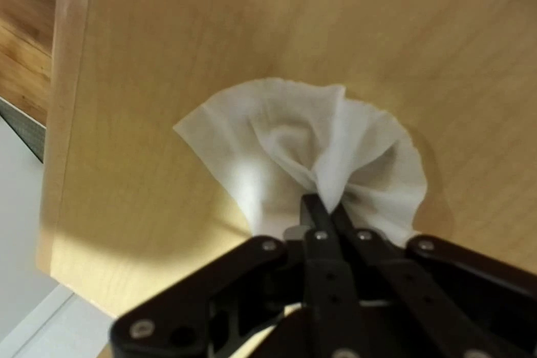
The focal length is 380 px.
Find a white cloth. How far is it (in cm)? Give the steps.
Position in the image: (302, 149)
Opposite edges: (193, 150), (423, 168)
Size in pixels = √((423 − 193)² + (168 − 150)²) = 231 px
True size ≈ 10.0 cm
Depth = focal length × true size / size in pixels = 380 × 10.0 / 231 = 16.5 cm
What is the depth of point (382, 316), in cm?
9.2
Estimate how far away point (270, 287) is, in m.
0.121
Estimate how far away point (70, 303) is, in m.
0.967
